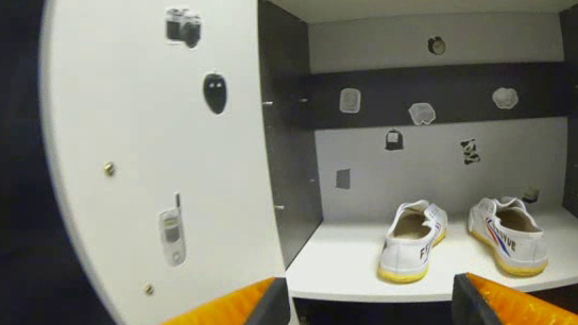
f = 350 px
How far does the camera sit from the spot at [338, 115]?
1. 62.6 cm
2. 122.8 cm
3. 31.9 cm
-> 1. 62.6 cm
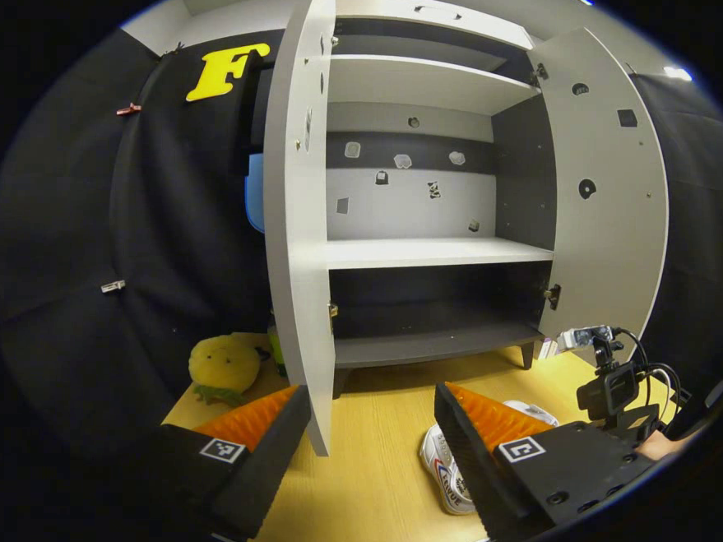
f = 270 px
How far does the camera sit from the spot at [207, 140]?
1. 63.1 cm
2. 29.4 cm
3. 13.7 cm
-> 1. 63.1 cm
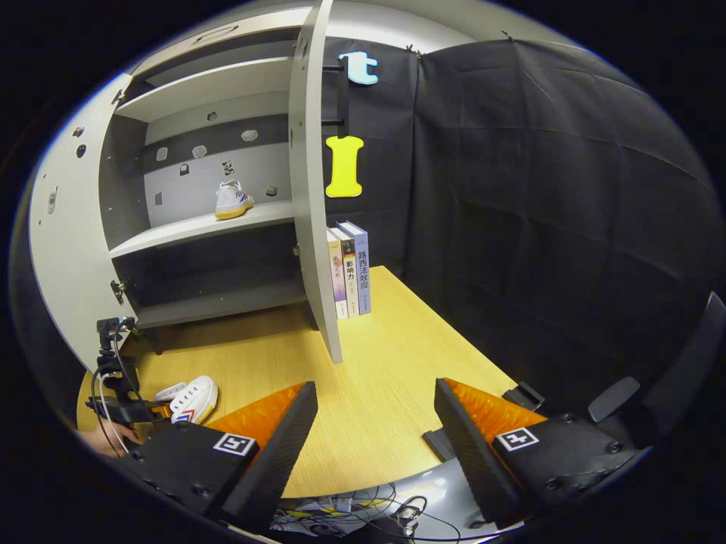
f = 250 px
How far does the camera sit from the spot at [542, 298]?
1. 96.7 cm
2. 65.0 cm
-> 2. 65.0 cm
